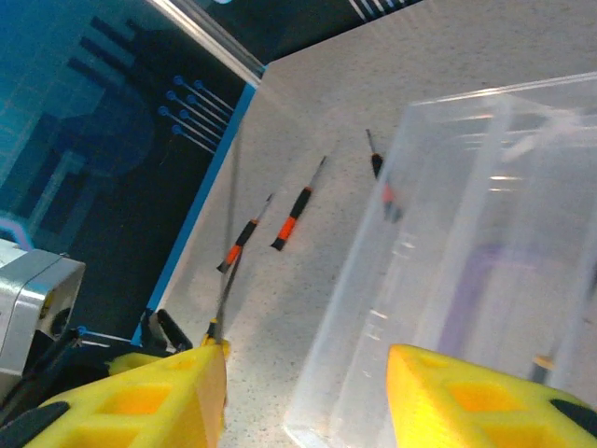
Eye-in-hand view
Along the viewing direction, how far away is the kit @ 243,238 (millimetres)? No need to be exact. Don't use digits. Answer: Five hundred fifty-seven millimetres.
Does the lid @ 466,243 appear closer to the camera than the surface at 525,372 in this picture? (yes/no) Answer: Yes.
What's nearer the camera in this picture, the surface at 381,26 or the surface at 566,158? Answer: The surface at 566,158.
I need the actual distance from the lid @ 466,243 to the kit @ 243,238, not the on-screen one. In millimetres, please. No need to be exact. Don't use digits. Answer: Three hundred ninety-eight millimetres.
